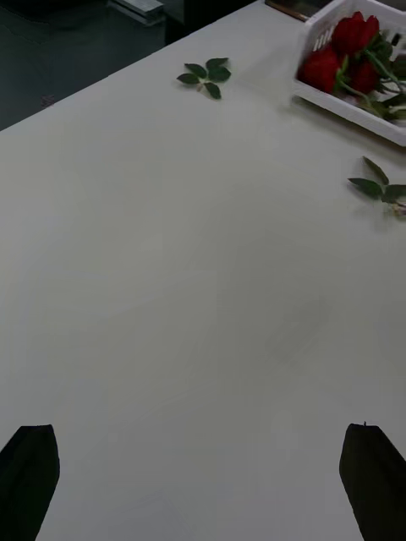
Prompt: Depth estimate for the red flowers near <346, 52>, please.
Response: Its depth is about 604 mm.

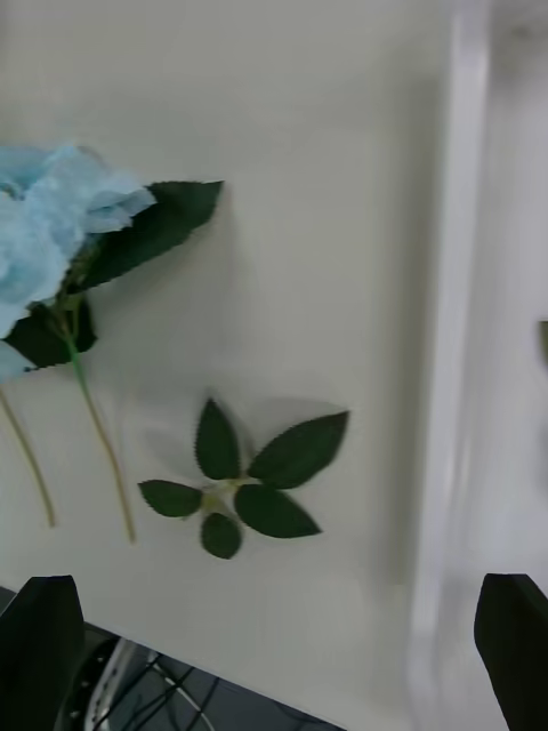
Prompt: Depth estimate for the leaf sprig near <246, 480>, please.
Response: Its depth is about 299 mm.

